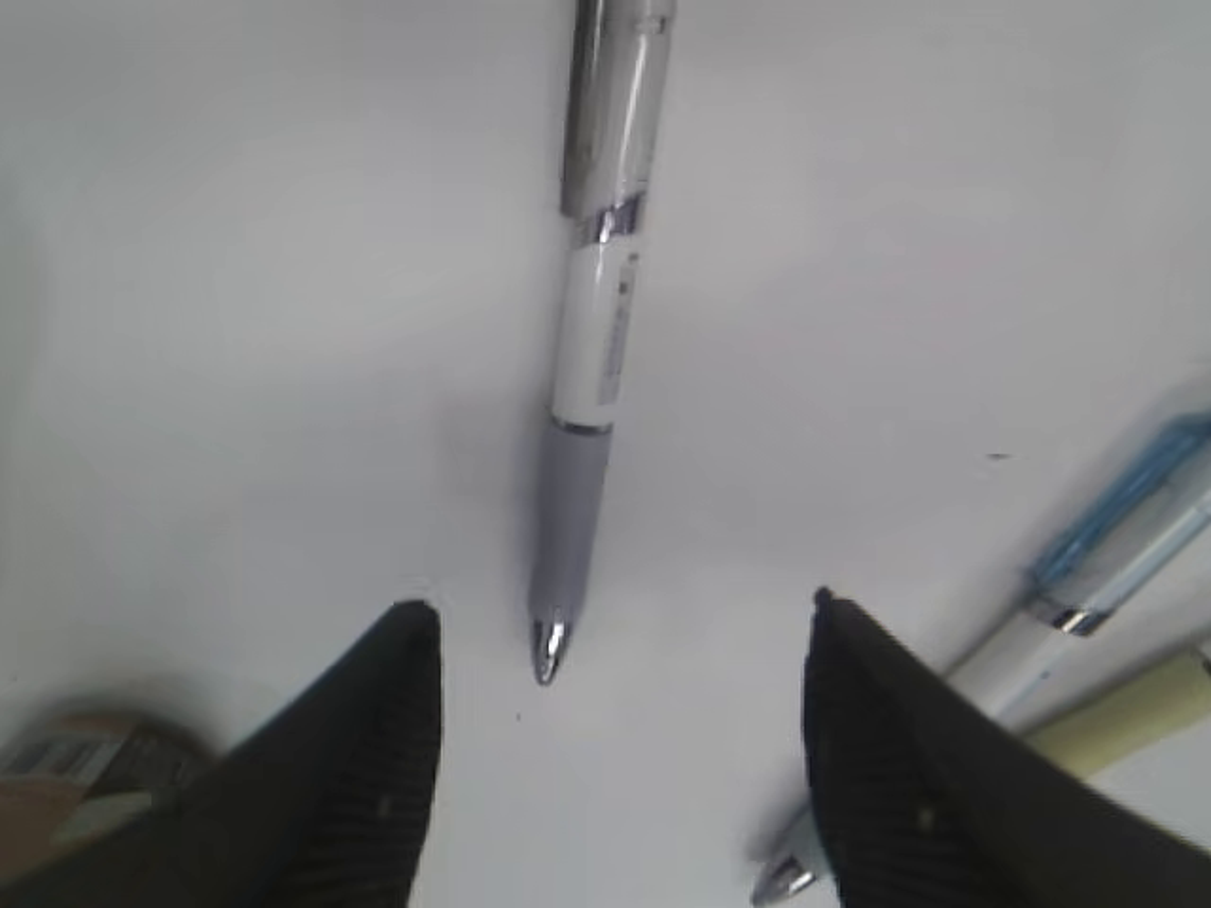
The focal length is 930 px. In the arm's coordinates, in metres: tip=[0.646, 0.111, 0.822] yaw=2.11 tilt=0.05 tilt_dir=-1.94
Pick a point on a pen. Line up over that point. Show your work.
Pen: pixel (625, 36)
Going straight down, the gripper lands at: (630, 490)
Gap right in the image ≈ -0.002 m
Gap up in the image ≈ 0.080 m
Image right, in the arm's axes = (cos(yaw), sin(yaw)) = (cos(2.11), sin(2.11)) = (-0.513, 0.858)
Image up, in the arm's axes = (-sin(yaw), cos(yaw)) = (-0.858, -0.513)
Move = gap right × image right + gap up × image up = -0.002 × (-0.513, 0.858) + 0.080 × (-0.858, -0.513) = (-0.068, -0.043) m
Goal = tip + move = (0.646, 0.111) + (-0.068, -0.043) = (0.578, 0.068) m
Length of the move = √((-0.068)² + (-0.043)²) = 0.080 m
Lined up before the move (within 0.02 m)? 0.080 ≥ 0.02, so no
